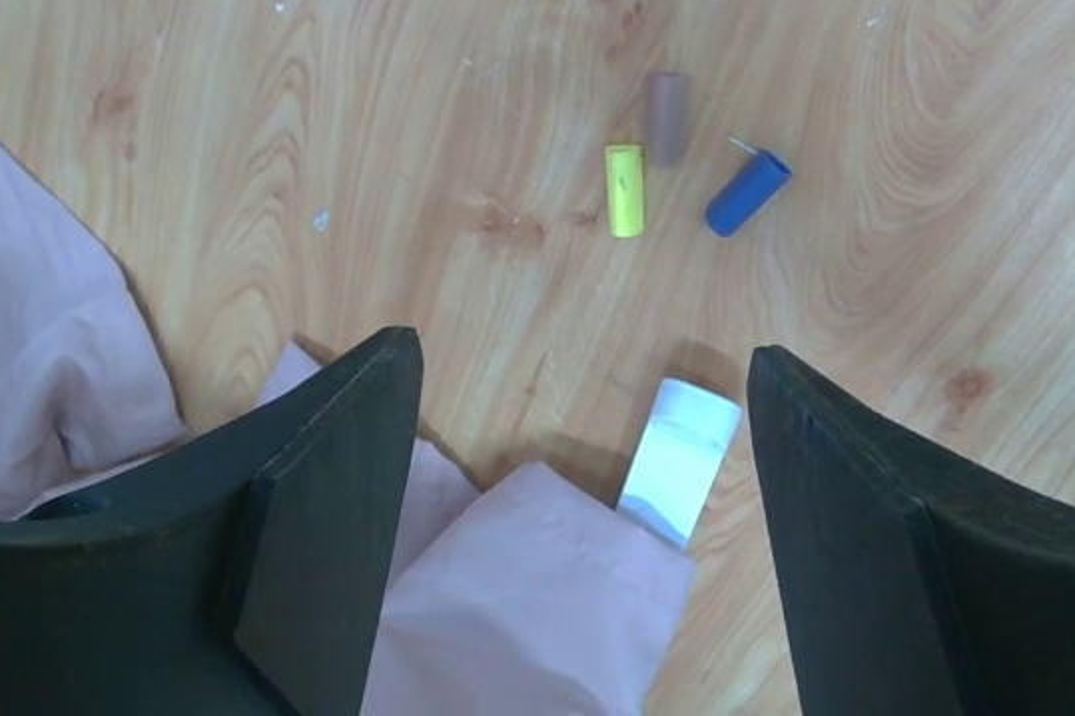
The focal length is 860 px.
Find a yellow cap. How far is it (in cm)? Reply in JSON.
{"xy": [623, 158], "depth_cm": 28.9}
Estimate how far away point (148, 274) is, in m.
0.38
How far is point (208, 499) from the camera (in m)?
0.08
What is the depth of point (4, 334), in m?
0.40
